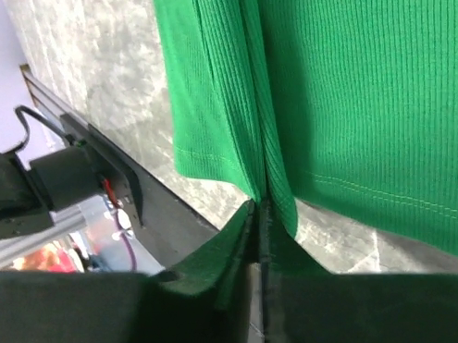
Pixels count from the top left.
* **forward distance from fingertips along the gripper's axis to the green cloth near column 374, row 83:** 0.4 inches
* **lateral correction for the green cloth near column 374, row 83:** right
